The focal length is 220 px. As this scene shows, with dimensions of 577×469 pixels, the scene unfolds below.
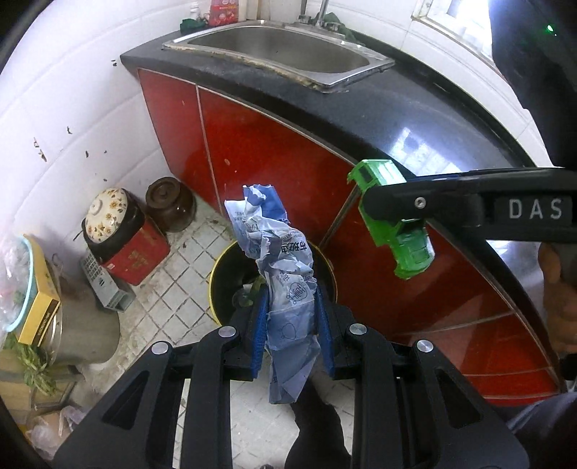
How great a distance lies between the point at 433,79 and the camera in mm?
417

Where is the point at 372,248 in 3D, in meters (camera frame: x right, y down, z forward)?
(0.159, 0.027, 0.404)

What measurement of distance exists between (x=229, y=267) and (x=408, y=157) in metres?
0.400

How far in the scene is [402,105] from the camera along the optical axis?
28.7cm

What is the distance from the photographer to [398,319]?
548mm

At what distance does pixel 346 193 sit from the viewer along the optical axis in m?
0.349

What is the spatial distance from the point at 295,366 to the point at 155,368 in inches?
3.28

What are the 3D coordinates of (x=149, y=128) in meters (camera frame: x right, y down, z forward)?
(-0.558, -0.421, 0.683)

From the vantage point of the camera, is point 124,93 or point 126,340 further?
point 126,340

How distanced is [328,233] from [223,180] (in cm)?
35.2

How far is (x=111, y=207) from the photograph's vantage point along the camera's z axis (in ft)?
1.907

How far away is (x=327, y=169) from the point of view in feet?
1.101

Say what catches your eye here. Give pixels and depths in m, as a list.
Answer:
- red cabinet (273,154): 0.390 m
- crumpled blue wrapper (279,263): 0.112 m
- trash bin (216,274): 0.407 m

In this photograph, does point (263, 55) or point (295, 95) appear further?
point (263, 55)

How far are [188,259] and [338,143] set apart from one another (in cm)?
85.1

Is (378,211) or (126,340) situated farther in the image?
(126,340)

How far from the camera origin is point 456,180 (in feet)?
0.211

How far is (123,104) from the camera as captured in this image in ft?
1.667
